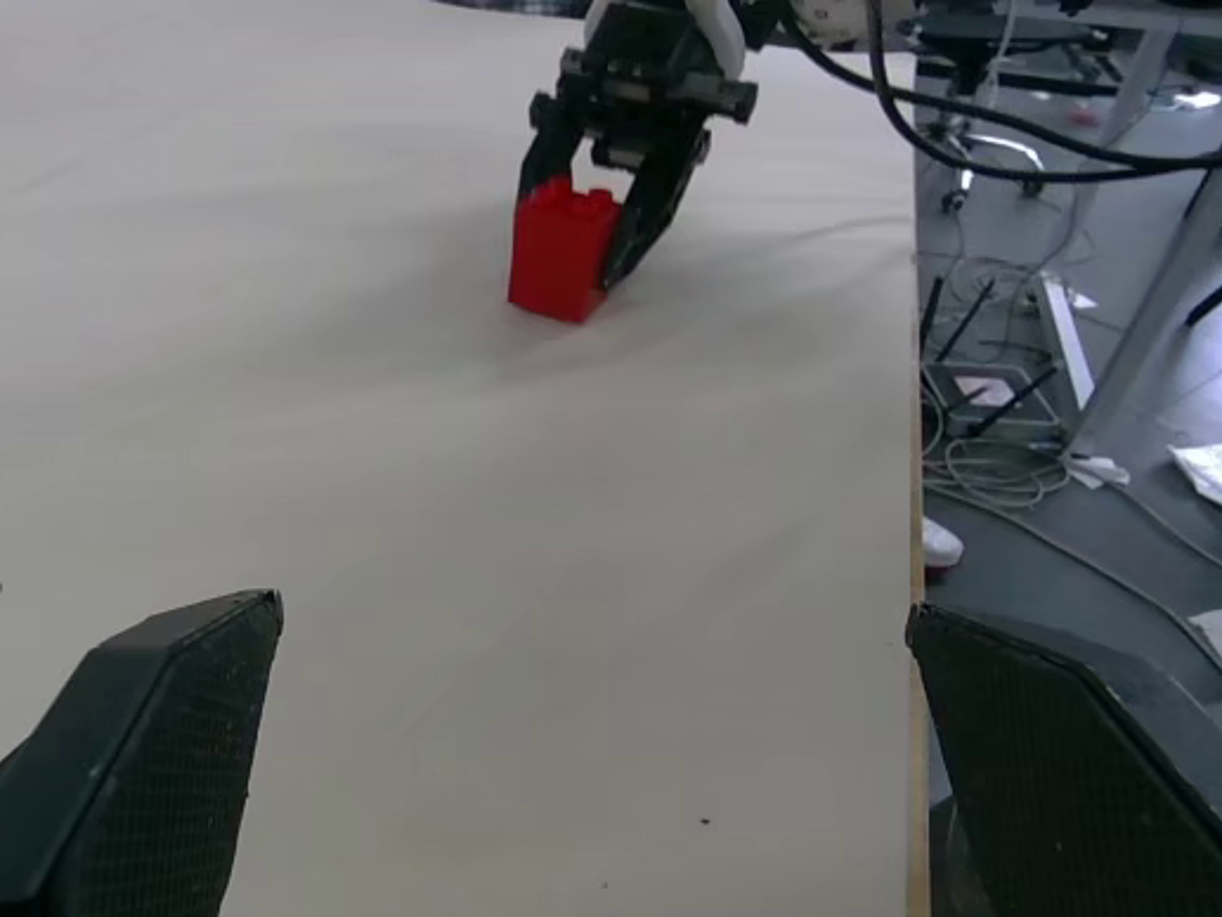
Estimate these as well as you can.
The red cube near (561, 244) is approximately 3.4 centimetres in width.
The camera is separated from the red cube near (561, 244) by 33.6 centimetres.
